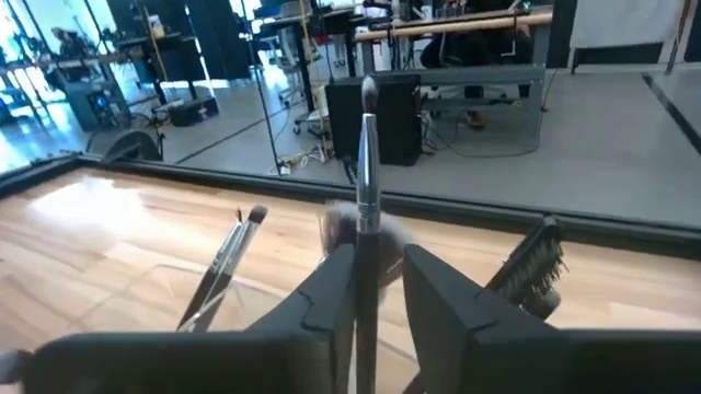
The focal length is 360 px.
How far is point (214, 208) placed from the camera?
43.1cm

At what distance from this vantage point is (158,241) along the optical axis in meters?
0.381

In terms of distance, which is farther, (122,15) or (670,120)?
(122,15)

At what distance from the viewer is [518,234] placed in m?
0.315

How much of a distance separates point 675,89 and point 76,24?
232.84 inches

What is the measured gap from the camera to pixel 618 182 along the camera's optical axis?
5.964ft

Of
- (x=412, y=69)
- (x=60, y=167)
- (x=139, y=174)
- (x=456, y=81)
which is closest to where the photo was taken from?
(x=139, y=174)

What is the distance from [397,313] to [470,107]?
278.8 centimetres

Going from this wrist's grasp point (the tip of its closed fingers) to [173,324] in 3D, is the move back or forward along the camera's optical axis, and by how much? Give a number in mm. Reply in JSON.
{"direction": "forward", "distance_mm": 163}

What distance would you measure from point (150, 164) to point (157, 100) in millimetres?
4176

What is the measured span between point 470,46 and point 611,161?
3.777 feet

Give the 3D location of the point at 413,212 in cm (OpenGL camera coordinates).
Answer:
(6.8, -1.4, -36.3)

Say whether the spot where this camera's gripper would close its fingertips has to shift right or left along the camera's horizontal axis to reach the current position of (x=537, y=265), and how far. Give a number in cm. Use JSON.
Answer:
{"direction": "right", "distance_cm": 3.9}

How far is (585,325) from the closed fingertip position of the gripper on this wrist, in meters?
0.197

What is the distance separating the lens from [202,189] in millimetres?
483

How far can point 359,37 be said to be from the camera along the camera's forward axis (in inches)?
102.31

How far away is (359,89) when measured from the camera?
2.207 metres

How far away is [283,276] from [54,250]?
28.3cm

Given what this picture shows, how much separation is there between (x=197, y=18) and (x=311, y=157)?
2.731 meters

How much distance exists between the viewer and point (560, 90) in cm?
335.6

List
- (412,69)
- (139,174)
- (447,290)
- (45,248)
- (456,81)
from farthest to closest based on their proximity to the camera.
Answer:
(412,69)
(456,81)
(139,174)
(45,248)
(447,290)

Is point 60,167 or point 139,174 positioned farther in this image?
point 60,167

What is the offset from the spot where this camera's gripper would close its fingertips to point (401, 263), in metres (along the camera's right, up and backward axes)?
(0.010, -0.005, -0.023)

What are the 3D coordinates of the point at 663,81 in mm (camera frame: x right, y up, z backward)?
(2833, 1057, -3154)

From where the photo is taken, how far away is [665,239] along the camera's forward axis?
0.273 m

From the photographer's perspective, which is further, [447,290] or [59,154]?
[59,154]

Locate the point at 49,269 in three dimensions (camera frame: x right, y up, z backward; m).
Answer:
(-0.302, -0.072, -0.358)
